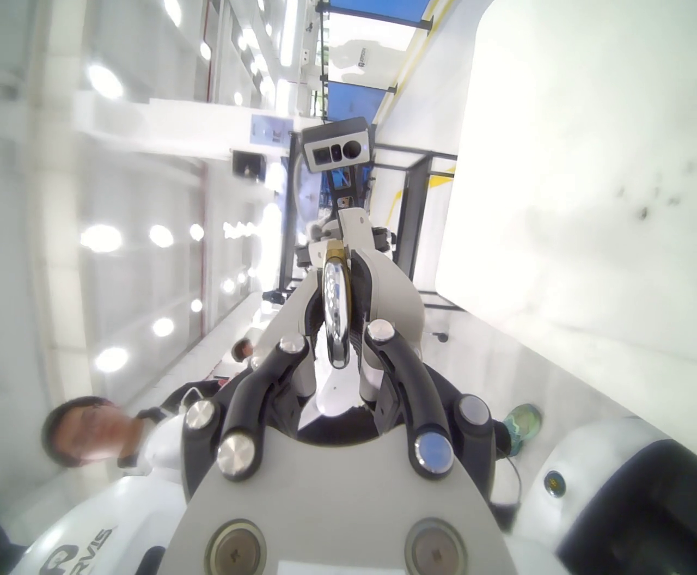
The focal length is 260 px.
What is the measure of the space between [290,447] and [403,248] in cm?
147.5

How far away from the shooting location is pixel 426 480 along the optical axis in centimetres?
5.4

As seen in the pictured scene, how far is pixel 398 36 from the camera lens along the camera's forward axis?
105.68 inches

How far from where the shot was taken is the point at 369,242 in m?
0.19

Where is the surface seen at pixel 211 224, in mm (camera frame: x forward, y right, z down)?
(4675, -2432, -960)

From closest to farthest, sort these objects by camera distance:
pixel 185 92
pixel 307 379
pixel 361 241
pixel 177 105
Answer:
pixel 307 379 < pixel 361 241 < pixel 177 105 < pixel 185 92

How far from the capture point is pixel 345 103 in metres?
3.96

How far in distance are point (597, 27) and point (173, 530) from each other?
0.70 meters

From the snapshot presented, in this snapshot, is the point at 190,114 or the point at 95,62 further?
the point at 190,114

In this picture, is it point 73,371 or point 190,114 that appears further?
point 190,114

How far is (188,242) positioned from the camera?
4.32 meters

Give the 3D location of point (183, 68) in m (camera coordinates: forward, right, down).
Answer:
(3.665, -2.429, -3.117)

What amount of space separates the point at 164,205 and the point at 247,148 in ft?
4.95

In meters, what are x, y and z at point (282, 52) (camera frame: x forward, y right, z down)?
(4.554, -1.151, -4.108)

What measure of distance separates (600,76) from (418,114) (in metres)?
2.85

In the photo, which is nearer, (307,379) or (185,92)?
(307,379)

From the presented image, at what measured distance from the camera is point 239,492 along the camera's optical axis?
53mm

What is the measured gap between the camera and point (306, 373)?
86 mm

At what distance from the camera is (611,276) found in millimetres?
236

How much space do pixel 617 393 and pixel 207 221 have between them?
5.25 meters

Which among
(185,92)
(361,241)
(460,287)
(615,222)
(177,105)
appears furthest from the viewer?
(185,92)

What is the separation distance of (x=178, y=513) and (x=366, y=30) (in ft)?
12.55

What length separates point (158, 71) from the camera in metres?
3.31
